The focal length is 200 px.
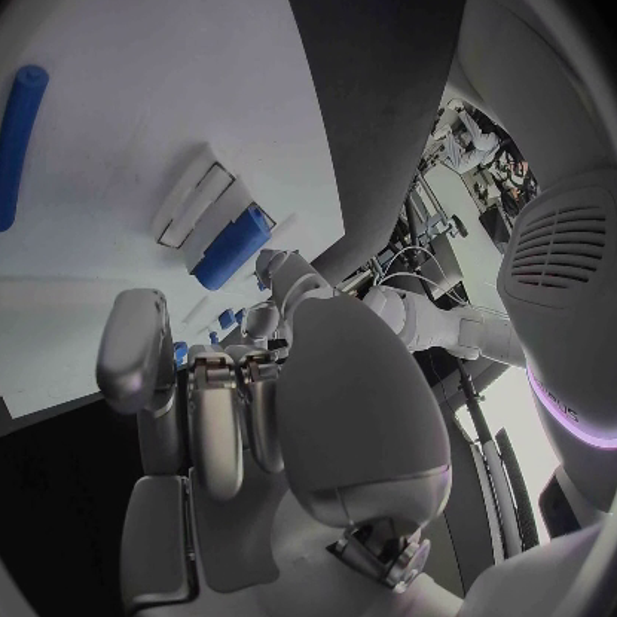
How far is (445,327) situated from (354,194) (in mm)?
392

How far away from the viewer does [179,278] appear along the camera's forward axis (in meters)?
0.155

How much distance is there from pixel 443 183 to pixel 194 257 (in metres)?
3.380

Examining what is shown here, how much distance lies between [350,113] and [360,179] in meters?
0.100

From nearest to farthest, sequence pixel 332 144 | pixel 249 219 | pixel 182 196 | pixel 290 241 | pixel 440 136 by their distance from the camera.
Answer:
pixel 182 196
pixel 249 219
pixel 332 144
pixel 290 241
pixel 440 136

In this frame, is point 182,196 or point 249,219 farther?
point 249,219

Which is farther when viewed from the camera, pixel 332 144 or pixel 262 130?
pixel 332 144

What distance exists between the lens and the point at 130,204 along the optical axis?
76mm

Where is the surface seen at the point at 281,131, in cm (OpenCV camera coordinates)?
(-1.5, -9.0, 10.8)

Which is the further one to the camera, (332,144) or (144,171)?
(332,144)

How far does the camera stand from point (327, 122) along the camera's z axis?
0.124 m

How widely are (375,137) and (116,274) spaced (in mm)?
241

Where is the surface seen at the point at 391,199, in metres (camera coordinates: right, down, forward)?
(0.159, -0.165, 0.343)

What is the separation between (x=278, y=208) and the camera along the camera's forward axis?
0.173 meters

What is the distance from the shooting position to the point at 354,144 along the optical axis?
16.3 cm

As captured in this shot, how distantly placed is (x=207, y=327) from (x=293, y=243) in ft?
0.558

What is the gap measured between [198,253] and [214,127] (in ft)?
0.231

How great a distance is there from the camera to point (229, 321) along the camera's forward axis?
26.7cm

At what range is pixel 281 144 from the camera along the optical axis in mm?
117

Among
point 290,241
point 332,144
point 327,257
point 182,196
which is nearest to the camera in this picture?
point 182,196

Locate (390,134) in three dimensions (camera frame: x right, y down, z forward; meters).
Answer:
(0.088, -0.148, 0.175)

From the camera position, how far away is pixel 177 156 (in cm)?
7.8

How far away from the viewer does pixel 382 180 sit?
10.11 inches
